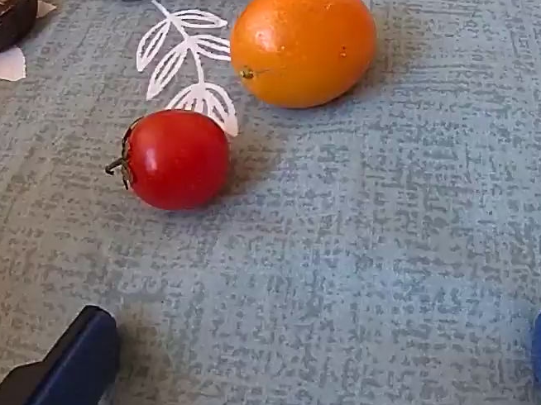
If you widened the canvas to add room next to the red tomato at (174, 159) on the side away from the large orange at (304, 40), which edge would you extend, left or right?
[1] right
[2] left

2

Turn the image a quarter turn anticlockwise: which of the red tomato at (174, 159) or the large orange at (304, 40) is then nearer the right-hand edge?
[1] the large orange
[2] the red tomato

2

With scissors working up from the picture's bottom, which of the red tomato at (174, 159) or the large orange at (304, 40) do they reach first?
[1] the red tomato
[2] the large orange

1

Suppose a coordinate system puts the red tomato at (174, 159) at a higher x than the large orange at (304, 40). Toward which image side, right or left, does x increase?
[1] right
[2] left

2

